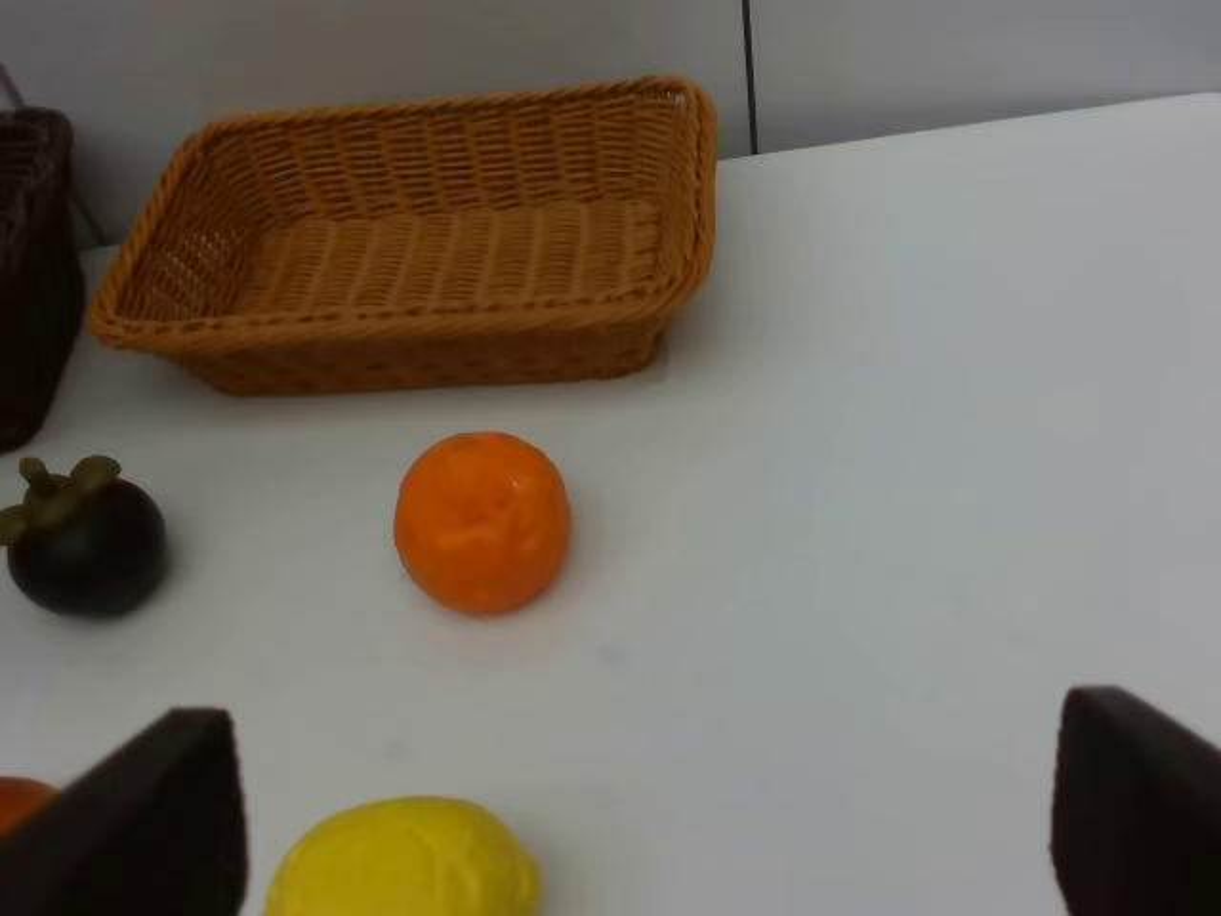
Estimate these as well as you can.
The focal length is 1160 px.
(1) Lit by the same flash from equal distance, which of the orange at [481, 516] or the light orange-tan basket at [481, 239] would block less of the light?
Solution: the orange
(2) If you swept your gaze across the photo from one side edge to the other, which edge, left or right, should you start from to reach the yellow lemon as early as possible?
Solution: left
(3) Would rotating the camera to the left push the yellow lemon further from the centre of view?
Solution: no
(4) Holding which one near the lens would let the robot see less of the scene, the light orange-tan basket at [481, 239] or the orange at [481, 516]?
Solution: the light orange-tan basket
